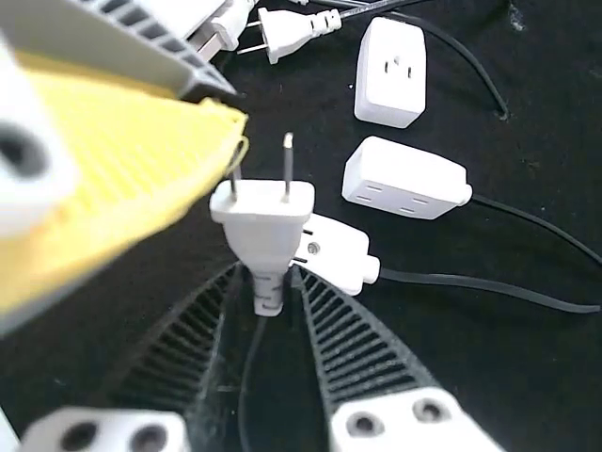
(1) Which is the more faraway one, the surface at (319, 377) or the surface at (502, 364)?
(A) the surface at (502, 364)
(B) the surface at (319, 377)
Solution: (A)
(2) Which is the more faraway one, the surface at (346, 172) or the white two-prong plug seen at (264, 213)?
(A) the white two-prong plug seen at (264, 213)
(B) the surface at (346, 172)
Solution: (B)
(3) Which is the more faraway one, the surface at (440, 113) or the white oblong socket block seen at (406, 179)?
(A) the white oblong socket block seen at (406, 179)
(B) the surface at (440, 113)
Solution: (B)
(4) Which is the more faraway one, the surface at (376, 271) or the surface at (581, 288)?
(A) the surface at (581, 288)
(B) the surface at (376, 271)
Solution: (A)
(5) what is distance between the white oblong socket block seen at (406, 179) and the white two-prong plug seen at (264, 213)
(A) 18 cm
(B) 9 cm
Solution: (B)
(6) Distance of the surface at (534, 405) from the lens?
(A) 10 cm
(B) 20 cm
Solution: (B)
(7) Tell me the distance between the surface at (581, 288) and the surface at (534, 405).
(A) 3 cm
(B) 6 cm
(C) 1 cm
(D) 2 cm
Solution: (B)
